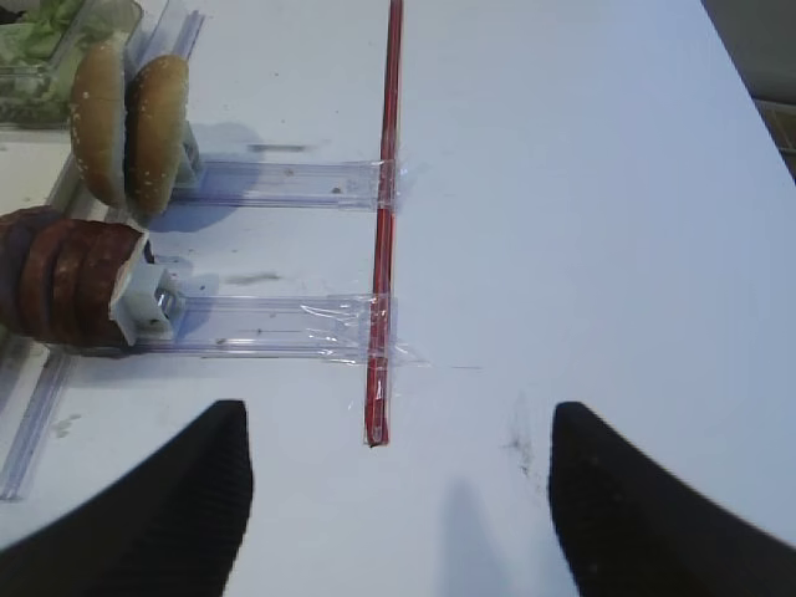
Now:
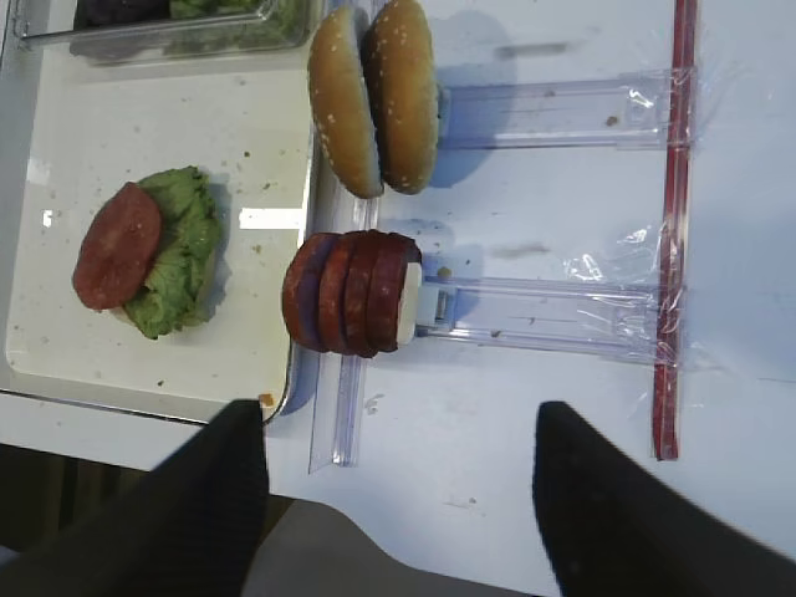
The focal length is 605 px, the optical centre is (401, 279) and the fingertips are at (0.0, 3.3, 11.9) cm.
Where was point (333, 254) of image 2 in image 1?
[57, 222]
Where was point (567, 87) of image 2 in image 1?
[303, 169]
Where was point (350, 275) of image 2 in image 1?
[70, 239]
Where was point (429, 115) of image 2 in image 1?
[178, 114]
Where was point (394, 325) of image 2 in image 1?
[109, 290]
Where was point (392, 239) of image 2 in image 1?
[124, 227]
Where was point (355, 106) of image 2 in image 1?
[110, 86]
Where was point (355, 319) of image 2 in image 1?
[65, 279]
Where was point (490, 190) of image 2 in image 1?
[232, 235]
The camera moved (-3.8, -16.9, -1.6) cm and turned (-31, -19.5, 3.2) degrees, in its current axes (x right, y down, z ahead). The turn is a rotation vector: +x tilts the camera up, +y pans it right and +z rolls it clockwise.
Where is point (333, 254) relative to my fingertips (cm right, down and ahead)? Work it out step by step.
In image 1: (57, 222)
Lens distortion: small
With the camera's turn undone = (57, 222) rotated by (31, 19.5, -3.2) degrees = (243, -115)
Shift in y = -115 - 254 = -369 px
Pixels from centre = -115 - 279 = -394 px
Depth = (focal length · move down - pixels from centre · move ahead) / shift = (605 · (-16.9) - (-394) · (-1.6)) / (-369) = (-10224.5 - 630.4) / (-369) = -10854.9 / (-369) = 29.4 cm
Right of the camera = (x - centre x) · depth / focal length = (333 - 401) · 29.4 / 605 = -3.3 cm
Down from the camera = (y - centre y) · depth / focal length = (254 - 279) · 29.4 / 605 = -1.2 cm
Offset = (right, down, depth) - fingertips = (-3.3, -1.2, 29.4) - (0.0, 3.3, 11.9) = (-3.3, -4.5, 17.5) cm
Between the fingers? no
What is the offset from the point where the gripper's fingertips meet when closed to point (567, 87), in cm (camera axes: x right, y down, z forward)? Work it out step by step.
In image 1: (303, 169)
Lens distortion: small
With the camera's turn undone = (303, 169) rotated by (31, 19.5, -3.2) degrees = (499, -254)
Shift in y = -254 - 87 = -341 px
Pixels from centre = -254 - 279 = -533 px
Depth = (focal length · move down - pixels from centre · move ahead) / shift = (605 · (-16.9) - (-533) · (-1.6)) / (-341) = (-10224.5 - 852.8) / (-341) = -11077.3 / (-341) = 32.5 cm
Right of the camera = (x - centre x) · depth / focal length = (567 - 401) · 32.5 / 605 = 8.9 cm
Down from the camera = (y - centre y) · depth / focal length = (87 - 279) · 32.5 / 605 = -10.3 cm
Offset = (right, down, depth) - fingertips = (8.9, -10.3, 32.5) - (0.0, 3.3, 11.9) = (8.9, -13.6, 20.6) cm
Between the fingers? no
